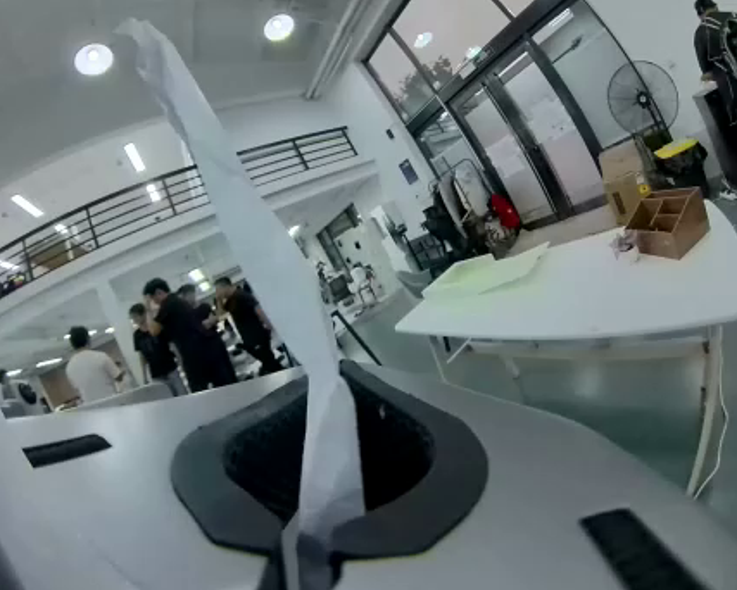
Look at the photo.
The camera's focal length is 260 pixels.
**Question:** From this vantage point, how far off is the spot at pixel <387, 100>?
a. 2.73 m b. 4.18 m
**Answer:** b

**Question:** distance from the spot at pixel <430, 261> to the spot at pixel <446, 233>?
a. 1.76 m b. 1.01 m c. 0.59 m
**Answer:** a

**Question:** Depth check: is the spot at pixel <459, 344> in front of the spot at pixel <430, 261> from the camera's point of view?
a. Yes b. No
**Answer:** a

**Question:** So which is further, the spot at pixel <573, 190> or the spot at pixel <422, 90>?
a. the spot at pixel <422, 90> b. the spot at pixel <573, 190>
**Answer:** a

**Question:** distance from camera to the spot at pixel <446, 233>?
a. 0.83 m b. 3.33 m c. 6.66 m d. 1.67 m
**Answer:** b

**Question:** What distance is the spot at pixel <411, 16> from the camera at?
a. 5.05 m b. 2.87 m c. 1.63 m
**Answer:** b

